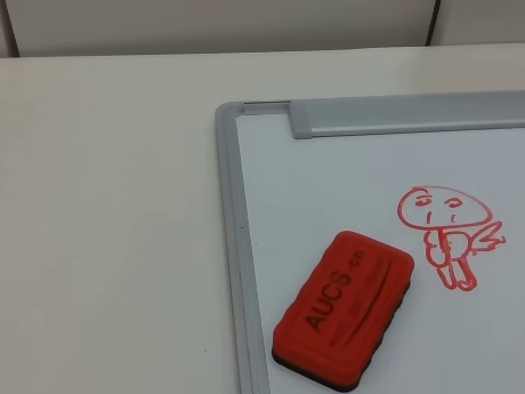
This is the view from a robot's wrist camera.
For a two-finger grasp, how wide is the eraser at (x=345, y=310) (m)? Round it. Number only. 0.06
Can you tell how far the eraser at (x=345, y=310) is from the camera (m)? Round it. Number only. 0.43
